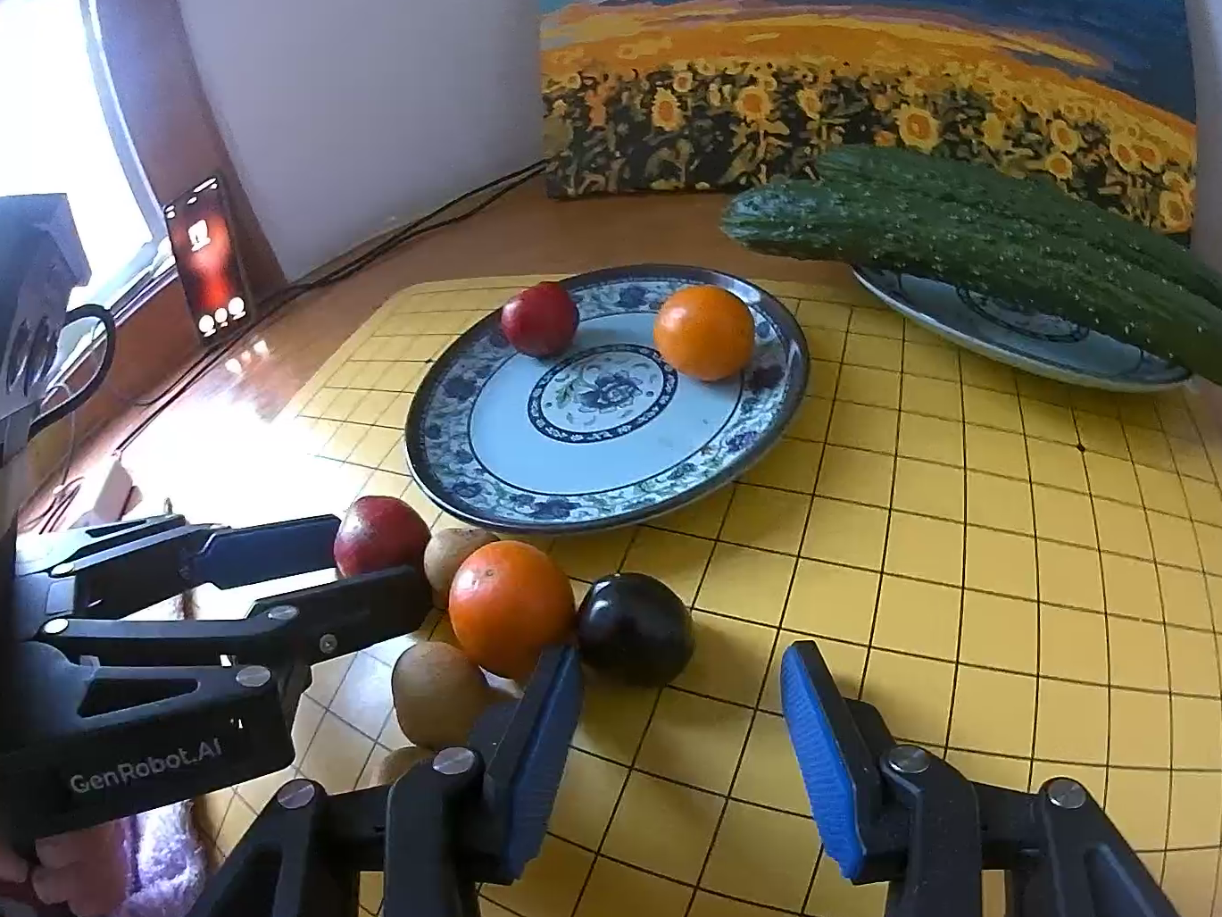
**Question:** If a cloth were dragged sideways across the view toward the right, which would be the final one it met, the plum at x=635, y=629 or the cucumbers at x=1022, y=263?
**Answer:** The cucumbers

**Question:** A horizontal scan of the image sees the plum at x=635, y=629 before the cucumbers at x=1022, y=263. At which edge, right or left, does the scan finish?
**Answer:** Right

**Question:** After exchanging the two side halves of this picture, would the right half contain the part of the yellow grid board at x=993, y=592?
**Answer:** No

